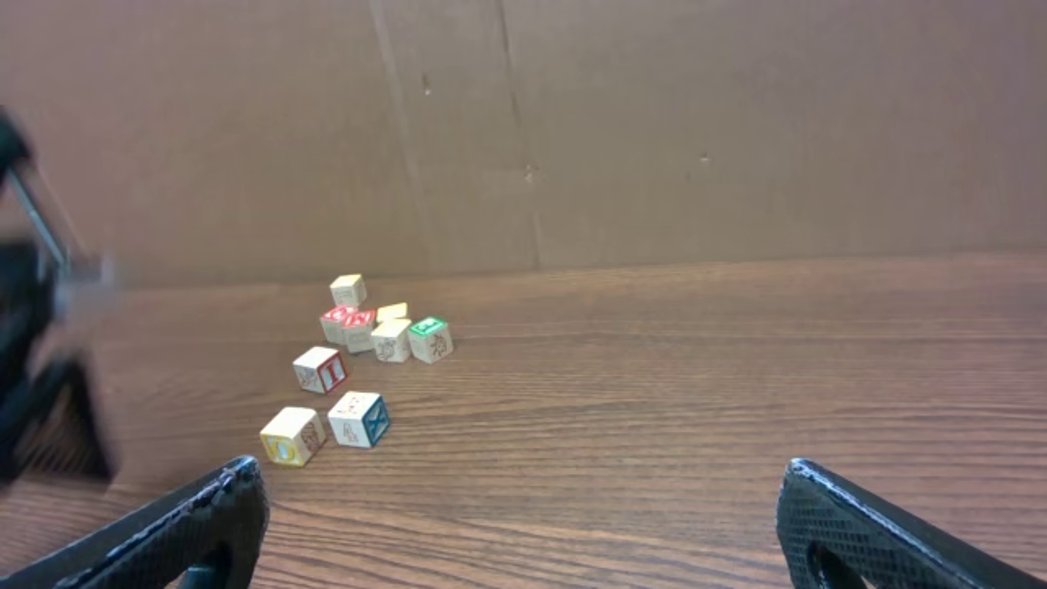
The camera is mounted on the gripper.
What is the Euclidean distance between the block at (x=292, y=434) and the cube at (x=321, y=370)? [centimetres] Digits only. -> 9.2
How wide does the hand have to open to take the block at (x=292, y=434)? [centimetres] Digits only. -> 4.8
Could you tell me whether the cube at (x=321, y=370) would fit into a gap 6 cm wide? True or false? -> True.
